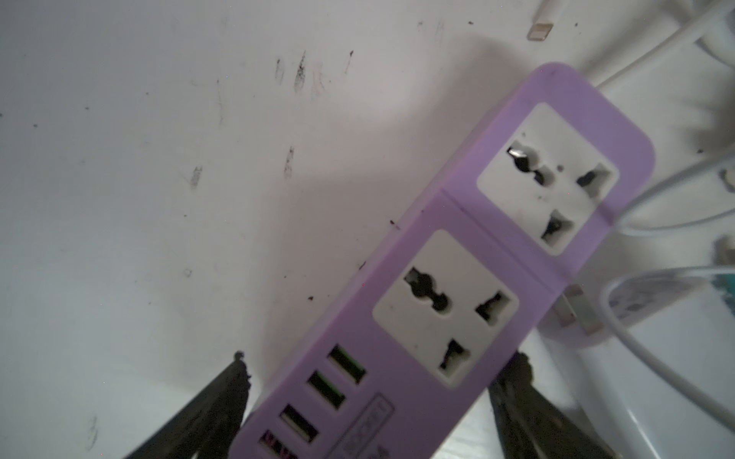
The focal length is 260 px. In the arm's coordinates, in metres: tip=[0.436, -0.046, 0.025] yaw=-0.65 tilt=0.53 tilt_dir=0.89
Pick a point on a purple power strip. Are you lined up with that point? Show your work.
Purple power strip: at (458, 278)
Where the gripper would land: (363, 373)
Offset right in the image ≈ 0.029 m
Offset up in the image ≈ 0.035 m
Image right, in the arm's axes = (cos(yaw), sin(yaw)) = (cos(-0.65), sin(-0.65)) = (0.796, -0.605)
Image up, in the arm's axes = (-sin(yaw), cos(yaw)) = (0.605, 0.796)
Move = offset right · image right + offset up · image up = 0.029 · (0.796, -0.605) + 0.035 · (0.605, 0.796) = (0.044, 0.010) m
Target = tip + move = (0.436, -0.046) + (0.044, 0.010) = (0.480, -0.036) m
Length of the move = √(0.044² + 0.010²) = 0.045 m
Lined up (within 0.02 m)? 0.045 ≥ 0.02, so no
